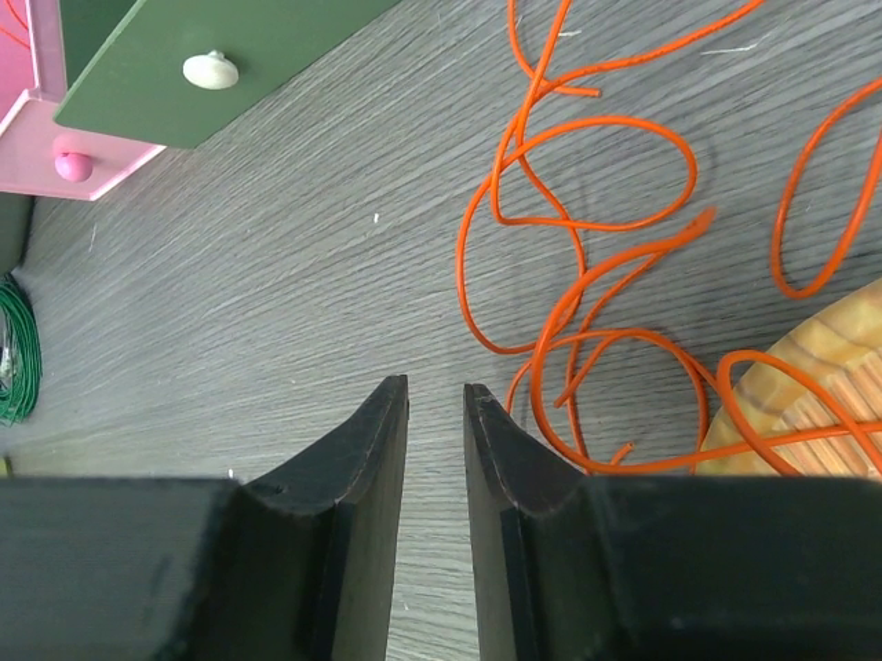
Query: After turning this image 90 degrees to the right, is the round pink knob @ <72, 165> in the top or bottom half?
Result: top
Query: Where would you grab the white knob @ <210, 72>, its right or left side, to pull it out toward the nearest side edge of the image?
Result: left
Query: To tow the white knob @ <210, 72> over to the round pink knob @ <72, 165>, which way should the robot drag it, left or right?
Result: left
